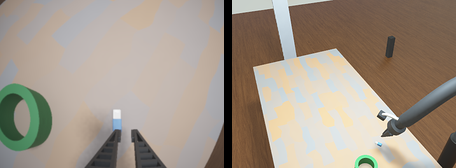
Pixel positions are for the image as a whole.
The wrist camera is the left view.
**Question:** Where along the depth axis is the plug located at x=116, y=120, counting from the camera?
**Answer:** 8.1 in

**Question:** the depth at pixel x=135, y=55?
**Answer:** 9.7 in

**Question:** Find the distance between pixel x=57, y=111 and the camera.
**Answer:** 8.6 in

